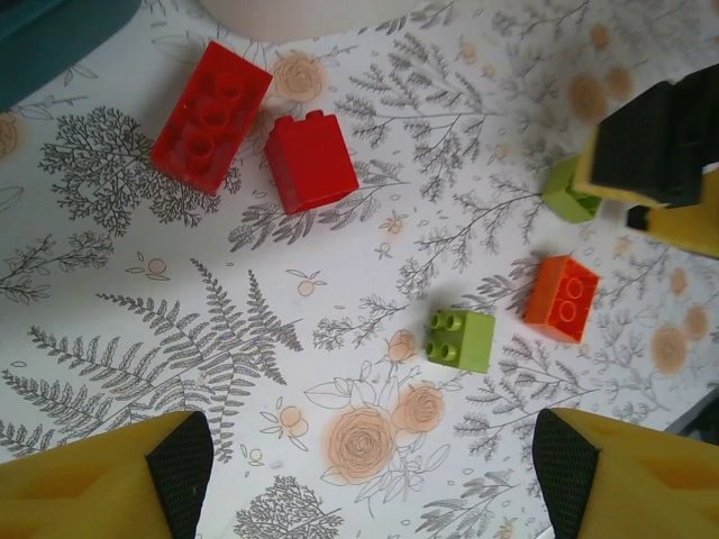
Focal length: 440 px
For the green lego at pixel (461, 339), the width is 4 cm.
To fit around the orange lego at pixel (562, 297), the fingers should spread 4 cm.
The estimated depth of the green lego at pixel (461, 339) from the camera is 23 cm.
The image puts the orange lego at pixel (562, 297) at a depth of 27 cm.
